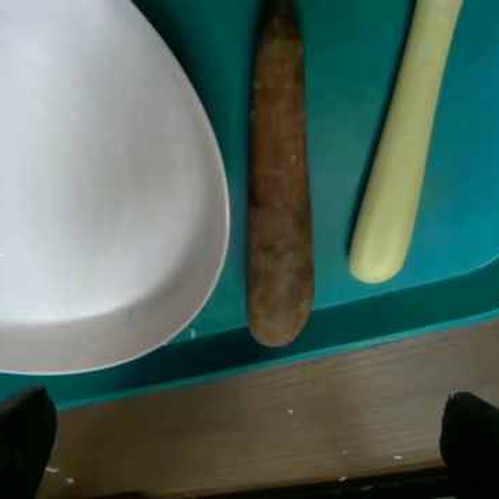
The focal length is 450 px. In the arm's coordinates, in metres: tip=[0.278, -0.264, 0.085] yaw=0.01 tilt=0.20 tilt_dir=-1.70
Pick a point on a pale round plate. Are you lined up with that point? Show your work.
Pale round plate: pixel (18, 205)
Where the gripper would land: (253, 225)
Error right in the picture: about -0.089 m
Error up in the picture: about -0.006 m (as if seen from straight overhead; perspective puts the point's pixel above the landing spot)
Picture right, in the arm's axes = (cos(yaw), sin(yaw)) = (cos(0.01), sin(0.01)) = (1.000, 0.010)
Picture up, in the arm's axes = (-sin(yaw), cos(yaw)) = (-0.010, 1.000)
Move = error right * picture right + error up * picture up = -0.089 * (1.000, 0.010) + (-0.006) * (-0.010, 1.000) = (-0.089, -0.007) m
Goal = tip + move = (0.278, -0.264) + (-0.089, -0.007) = (0.189, -0.271) m
Length of the move = sqrt((-0.089)^2 + (-0.007)^2) = 0.089 m
Lined up (within 0.02 m)? 0.089 >= 0.02, so no
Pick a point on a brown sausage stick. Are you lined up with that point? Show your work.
Brown sausage stick: pixel (280, 222)
Where the gripper would land: (253, 225)
Error right in the picture: about 0.009 m
Error up in the picture: about 0.002 m
Picture right, in the arm's axes = (cos(yaw), sin(yaw)) = (cos(0.01), sin(0.01)) = (1.000, 0.010)
Picture up, in the arm's axes = (-sin(yaw), cos(yaw)) = (-0.010, 1.000)
Move = error right * picture right + error up * picture up = 0.009 * (1.000, 0.010) + 0.002 * (-0.010, 1.000) = (0.009, 0.002) m
Goal = tip + move = (0.278, -0.264) + (0.009, 0.002) = (0.287, -0.262) m
Length of the move = sqrt(0.009^2 + 0.002^2) = 0.009 m
Lined up (within 0.02 m)? 0.009 < 0.02, so yes
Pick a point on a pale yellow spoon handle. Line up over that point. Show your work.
Pale yellow spoon handle: pixel (388, 212)
Where the gripper would land: (253, 225)
Error right in the picture: about 0.048 m
Error up in the picture: about -0.002 m
Picture right, in the arm's axes = (cos(yaw), sin(yaw)) = (cos(0.01), sin(0.01)) = (1.000, 0.010)
Picture up, in the arm's axes = (-sin(yaw), cos(yaw)) = (-0.010, 1.000)
Move = error right * picture right + error up * picture up = 0.048 * (1.000, 0.010) + (-0.002) * (-0.010, 1.000) = (0.048, -0.002) m
Goal = tip + move = (0.278, -0.264) + (0.048, -0.002) = (0.326, -0.266) m
Length of the move = sqrt(0.048^2 + (-0.002)^2) = 0.048 m
Lined up before the move (within 0.02 m)? 0.048 >= 0.02, so no
